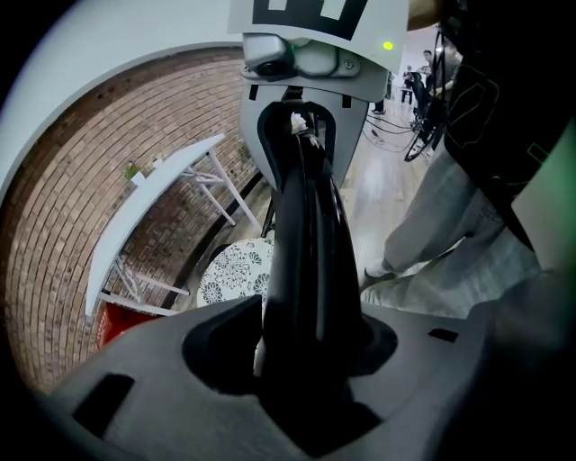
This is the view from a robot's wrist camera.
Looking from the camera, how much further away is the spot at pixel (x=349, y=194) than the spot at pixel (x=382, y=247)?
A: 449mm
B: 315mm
B
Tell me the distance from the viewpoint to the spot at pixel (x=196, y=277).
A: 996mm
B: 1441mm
A
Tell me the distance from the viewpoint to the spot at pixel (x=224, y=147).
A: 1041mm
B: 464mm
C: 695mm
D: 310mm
A
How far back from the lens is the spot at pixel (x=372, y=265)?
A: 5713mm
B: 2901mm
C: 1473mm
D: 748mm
D
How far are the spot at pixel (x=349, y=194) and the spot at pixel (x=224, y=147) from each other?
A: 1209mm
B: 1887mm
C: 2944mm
A
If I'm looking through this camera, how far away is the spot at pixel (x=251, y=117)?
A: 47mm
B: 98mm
B
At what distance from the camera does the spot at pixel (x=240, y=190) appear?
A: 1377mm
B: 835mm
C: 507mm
A
